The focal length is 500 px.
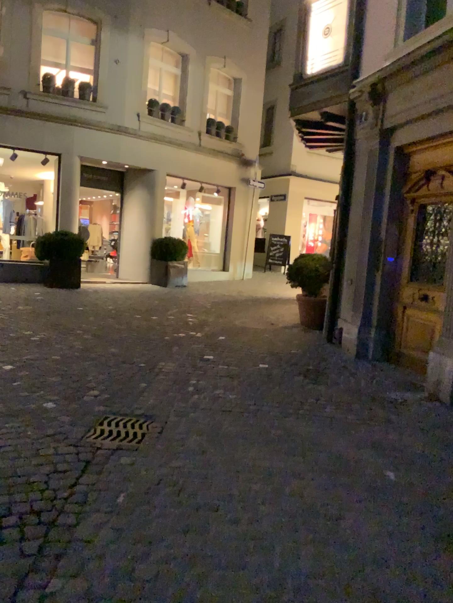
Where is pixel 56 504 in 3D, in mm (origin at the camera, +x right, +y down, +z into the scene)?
(-799, 991, 2346)

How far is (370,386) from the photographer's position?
15.2 ft

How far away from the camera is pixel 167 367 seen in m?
4.70

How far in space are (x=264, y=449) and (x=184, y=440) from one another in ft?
1.69

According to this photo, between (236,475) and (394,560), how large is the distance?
0.93 meters

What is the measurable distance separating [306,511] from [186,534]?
0.61 meters

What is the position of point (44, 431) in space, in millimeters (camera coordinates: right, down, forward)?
(-1150, 867, 3156)

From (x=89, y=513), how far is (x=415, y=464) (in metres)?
1.90

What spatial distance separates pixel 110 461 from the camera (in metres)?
2.81

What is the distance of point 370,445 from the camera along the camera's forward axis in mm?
3234

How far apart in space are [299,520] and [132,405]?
1796 millimetres

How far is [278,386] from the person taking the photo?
4438mm

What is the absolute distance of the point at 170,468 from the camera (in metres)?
2.77

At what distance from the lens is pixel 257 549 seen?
209 centimetres

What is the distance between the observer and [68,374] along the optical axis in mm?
4254

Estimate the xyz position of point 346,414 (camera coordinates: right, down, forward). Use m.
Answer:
(0.93, 0.92, 3.81)

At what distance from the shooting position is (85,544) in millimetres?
2076
